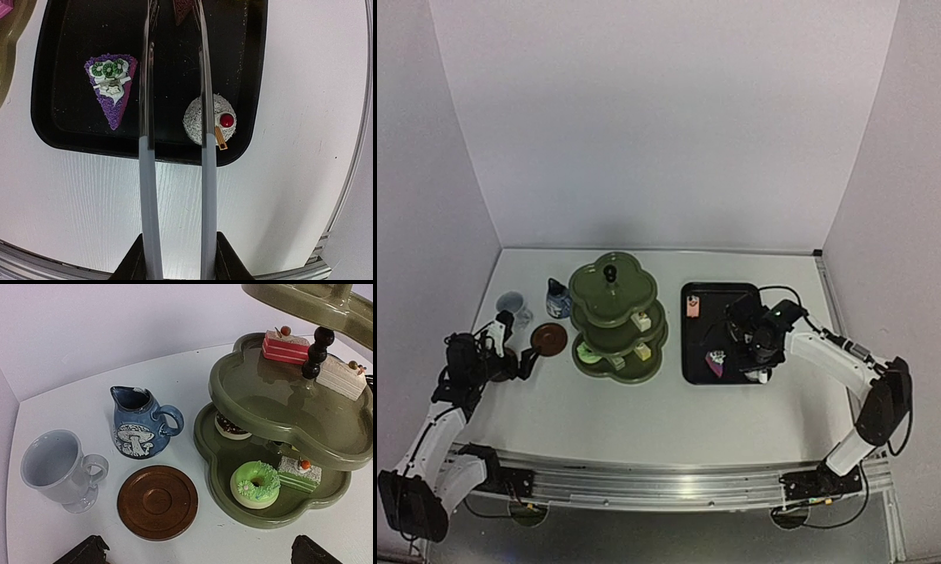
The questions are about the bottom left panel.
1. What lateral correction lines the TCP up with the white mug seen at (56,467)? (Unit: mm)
Looks like 196 mm left.
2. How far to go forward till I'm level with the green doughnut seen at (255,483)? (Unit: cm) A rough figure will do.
18 cm in the pointing direction.
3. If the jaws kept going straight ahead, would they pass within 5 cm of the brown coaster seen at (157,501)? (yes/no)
No.
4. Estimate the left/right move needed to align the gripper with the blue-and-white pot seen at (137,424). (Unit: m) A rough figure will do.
I'd say 0.08 m left.
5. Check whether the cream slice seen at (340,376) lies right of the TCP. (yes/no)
Yes.
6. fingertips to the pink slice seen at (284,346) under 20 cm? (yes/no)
No.
